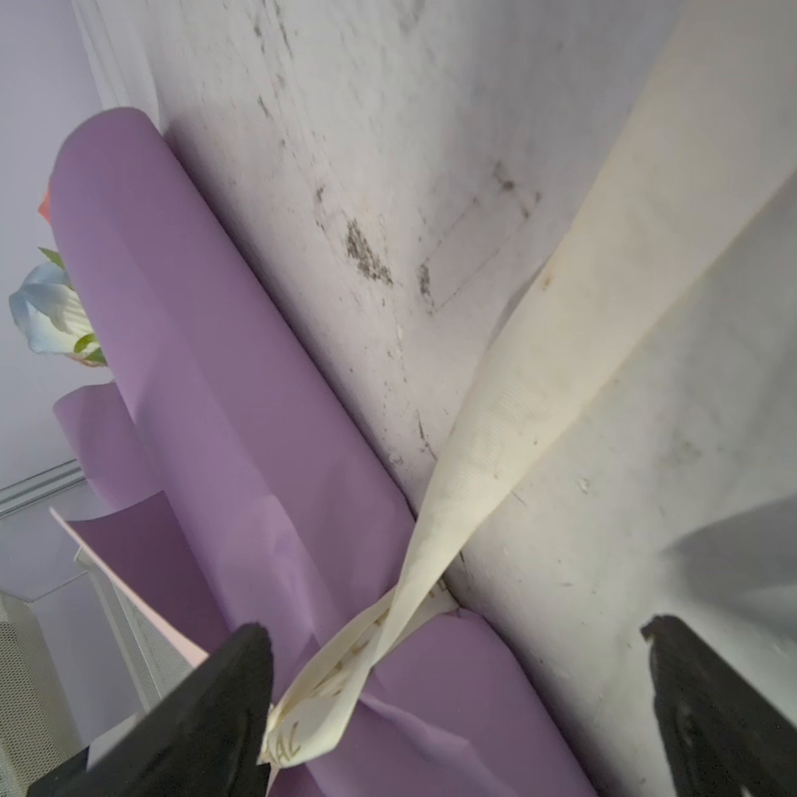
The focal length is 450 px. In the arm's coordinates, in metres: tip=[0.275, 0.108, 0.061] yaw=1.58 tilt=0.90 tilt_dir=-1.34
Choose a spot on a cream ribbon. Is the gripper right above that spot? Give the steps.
Cream ribbon: pixel (765, 68)
Going straight down, the gripper lands at: (581, 522)
Error right in the picture ≈ 0.008 m
Error up in the picture ≈ 0.094 m
Picture right, in the arm's axes = (cos(yaw), sin(yaw)) = (cos(1.58), sin(1.58)) = (-0.009, 1.000)
Picture up, in the arm's axes = (-sin(yaw), cos(yaw)) = (-1.000, -0.009)
Move = error right × picture right + error up × picture up = 0.008 × (-0.009, 1.000) + 0.094 × (-1.000, -0.009) = (-0.094, 0.007) m
Target = tip + move = (0.275, 0.108) + (-0.094, 0.007) = (0.181, 0.115) m
Length of the move = √((-0.094)² + 0.007²) = 0.094 m
Lined up (within 0.02 m)? 0.094 ≥ 0.02, so no
